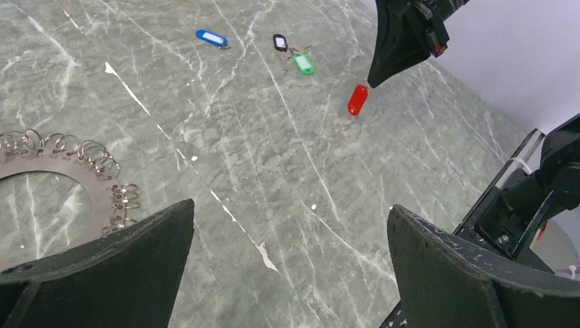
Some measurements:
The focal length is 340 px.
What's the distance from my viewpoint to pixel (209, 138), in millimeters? 400 mm
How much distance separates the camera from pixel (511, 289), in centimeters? 5.9 cm
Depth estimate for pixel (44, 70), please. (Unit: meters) 0.388 m
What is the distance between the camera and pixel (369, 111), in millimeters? 533 mm
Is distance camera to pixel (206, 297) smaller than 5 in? Nope
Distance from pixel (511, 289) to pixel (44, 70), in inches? 18.6 in
